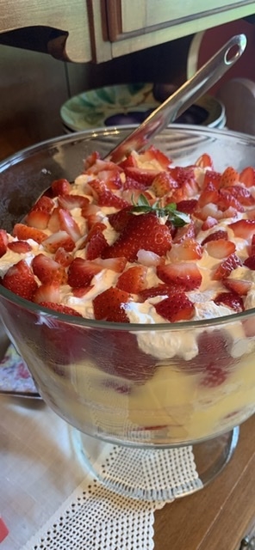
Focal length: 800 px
Q: Camera distance of the metal serving spoon? I need it in centimetres.
A: ~70.3cm
Q: camera to the glass pedestal base distance pls
I need it in centimetres.
A: ~64.8cm
Q: Where along the depth axis is the point at (177, 260), counting from the camera? I need it in centimetres.
A: ~60.3cm
Q: The point at (140, 411) — depth? I need it in centimetres.
A: ~55.3cm
Q: Tell me the distance between the camera and the point at (3, 209). I need it in centimetres.
A: ~68.3cm
Q: how far the glass pedestal base @ (154, 465) from the metal serving spoon @ (183, 98)
I need it in centimetres.
A: ~31.5cm
Q: Tell me the distance between the point at (177, 260) and the point at (3, 209). I need it in centimetres.
A: ~17.0cm
